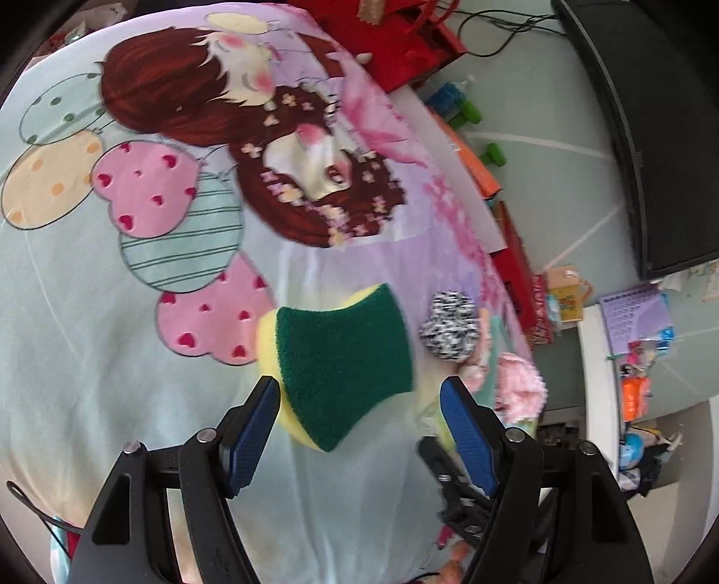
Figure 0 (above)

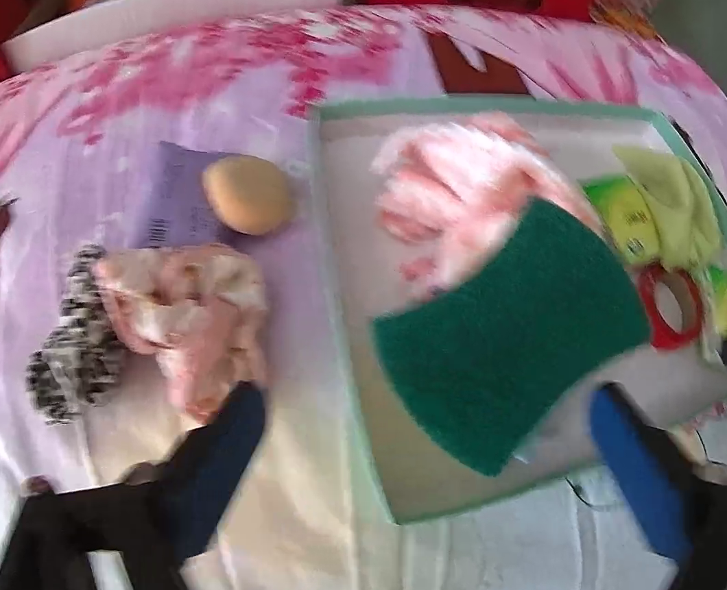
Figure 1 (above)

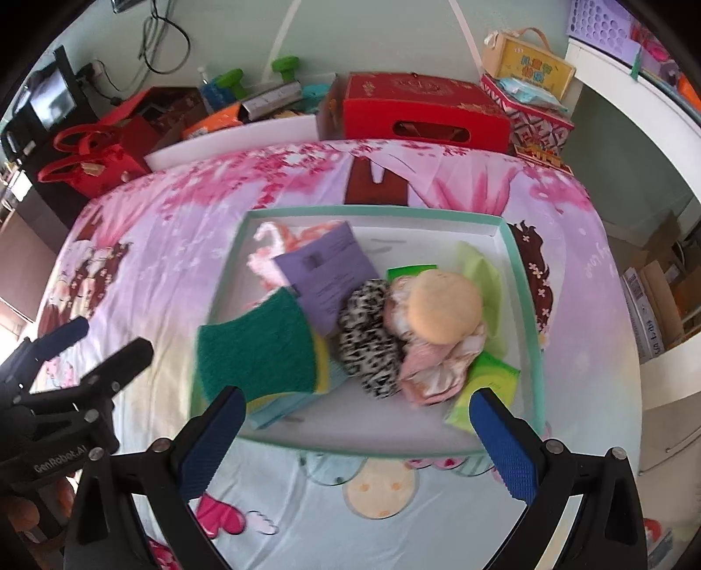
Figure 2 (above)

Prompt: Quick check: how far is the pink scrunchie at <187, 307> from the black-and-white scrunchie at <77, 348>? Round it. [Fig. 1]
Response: 6 cm

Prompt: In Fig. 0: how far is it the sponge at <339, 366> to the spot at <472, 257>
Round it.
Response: 38 cm

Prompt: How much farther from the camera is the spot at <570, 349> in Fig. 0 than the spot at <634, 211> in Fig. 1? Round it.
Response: 92 cm

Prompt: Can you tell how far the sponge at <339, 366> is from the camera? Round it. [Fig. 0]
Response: 14 cm

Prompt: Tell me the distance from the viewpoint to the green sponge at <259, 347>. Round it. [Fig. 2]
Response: 17 cm

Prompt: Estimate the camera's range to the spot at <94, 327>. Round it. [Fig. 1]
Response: 16 cm

